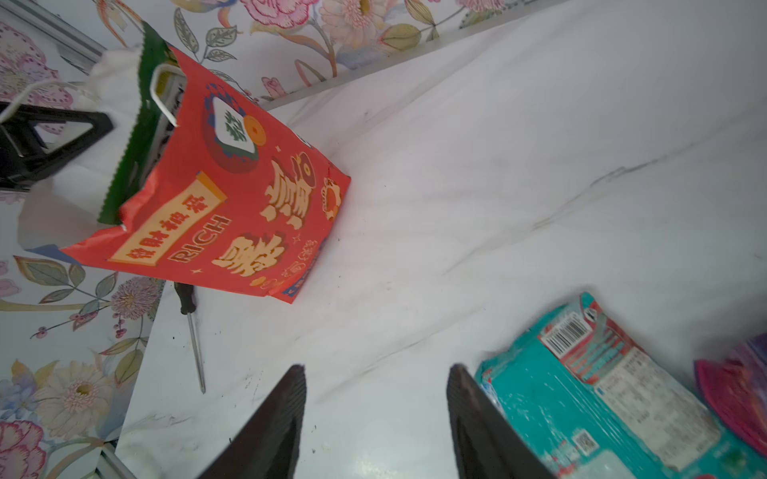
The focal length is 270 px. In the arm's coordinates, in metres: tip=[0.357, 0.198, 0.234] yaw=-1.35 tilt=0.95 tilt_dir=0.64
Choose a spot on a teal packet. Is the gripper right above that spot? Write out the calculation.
Teal packet: at (601, 406)
Going straight down, the gripper lands at: (477, 351)
Gap right in the picture ≈ 0.087 m
Gap up in the picture ≈ -0.033 m
Picture right, in the arm's axes = (cos(yaw), sin(yaw)) = (cos(-1.35), sin(-1.35)) = (0.219, -0.976)
Picture up, in the arm's axes = (-sin(yaw), cos(yaw)) = (0.976, 0.219)
Move = gap right × picture right + gap up × picture up = 0.087 × (0.219, -0.976) + (-0.033) × (0.976, 0.219) = (-0.013, -0.092) m
New position = tip + move = (0.357, 0.198) + (-0.013, -0.092) = (0.344, 0.106) m
Length of the move = √((-0.013)² + (-0.092)²) = 0.093 m
Lined up (within 0.02 m)? 0.093 ≥ 0.02, so no
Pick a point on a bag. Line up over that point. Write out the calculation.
Bag: at (232, 215)
Going straight down, the gripper lands at: (477, 351)
Gap right in the picture ≈ -0.162 m
Gap up in the picture ≈ 0.109 m
Picture right, in the arm's axes = (cos(yaw), sin(yaw)) = (cos(-1.35), sin(-1.35)) = (0.219, -0.976)
Picture up, in the arm's axes = (-sin(yaw), cos(yaw)) = (0.976, 0.219)
Move = gap right × picture right + gap up × picture up = -0.162 × (0.219, -0.976) + 0.109 × (0.976, 0.219) = (0.071, 0.182) m
New position = tip + move = (0.357, 0.198) + (0.071, 0.182) = (0.428, 0.380) m
Length of the move = √(0.071² + 0.182²) = 0.195 m
Lined up before the move (within 0.02 m)? 0.195 ≥ 0.02, so no
